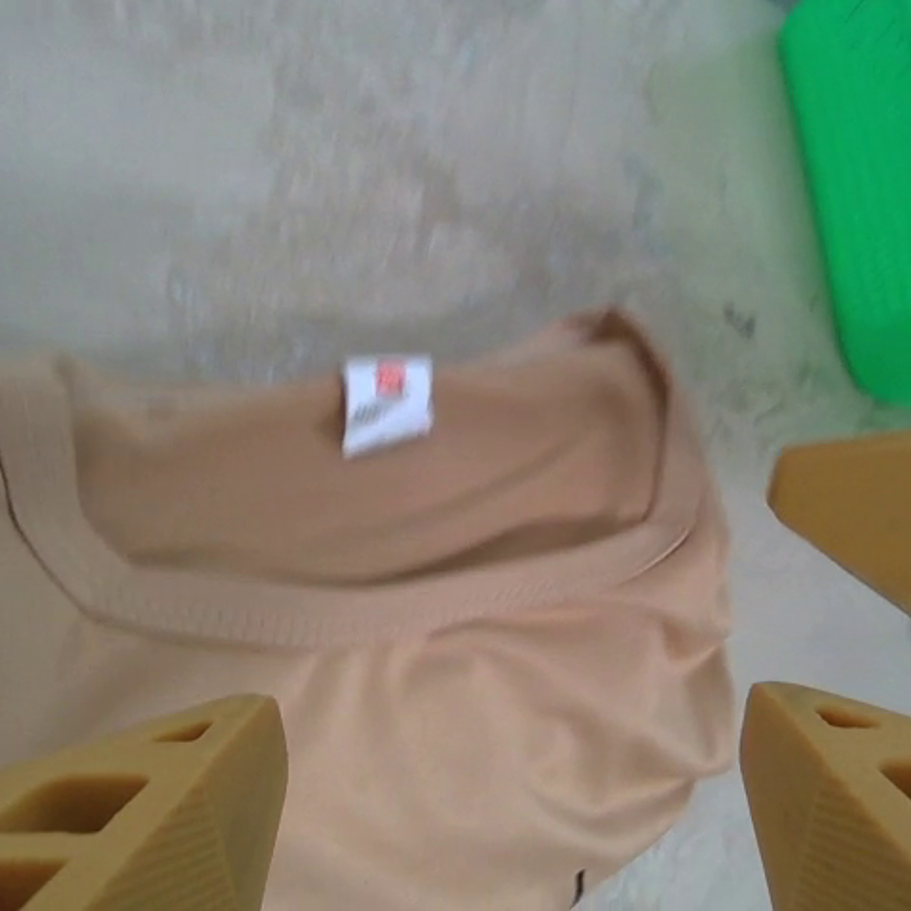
fingertip plane to the small white tag (centimeters)	11.4
TCP to the tan fabric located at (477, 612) along tool axis (centimeters)	9.3
left or right from the fingertips to the small white tag	left
